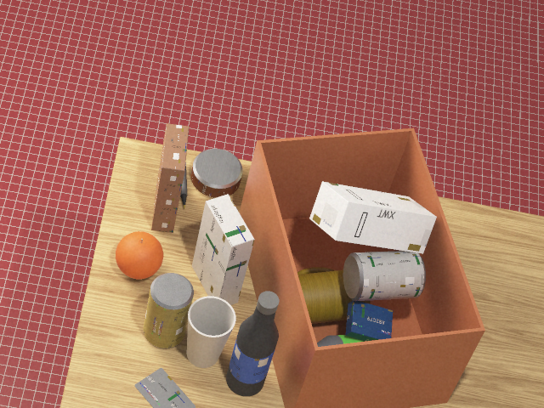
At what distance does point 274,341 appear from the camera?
7.187 feet

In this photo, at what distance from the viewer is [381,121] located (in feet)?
12.309

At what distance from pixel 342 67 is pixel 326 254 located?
1.437 meters

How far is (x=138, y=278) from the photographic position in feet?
7.751

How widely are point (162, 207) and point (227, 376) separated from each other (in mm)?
300

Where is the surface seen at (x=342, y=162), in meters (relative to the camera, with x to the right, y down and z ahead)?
(0.113, -0.067, 2.405)

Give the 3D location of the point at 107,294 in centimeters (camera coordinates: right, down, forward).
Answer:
(-26.1, 14.4, 236.2)

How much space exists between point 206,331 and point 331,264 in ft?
0.871

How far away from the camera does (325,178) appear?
2430 mm

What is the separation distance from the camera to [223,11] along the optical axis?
3.889 metres

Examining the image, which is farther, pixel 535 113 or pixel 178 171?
pixel 535 113

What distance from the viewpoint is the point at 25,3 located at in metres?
3.793

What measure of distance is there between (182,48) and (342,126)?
1.501 feet

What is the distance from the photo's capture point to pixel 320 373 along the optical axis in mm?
2165

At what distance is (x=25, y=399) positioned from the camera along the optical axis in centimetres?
313.2

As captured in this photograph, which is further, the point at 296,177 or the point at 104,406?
the point at 296,177

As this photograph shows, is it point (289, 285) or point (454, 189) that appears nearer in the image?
point (289, 285)
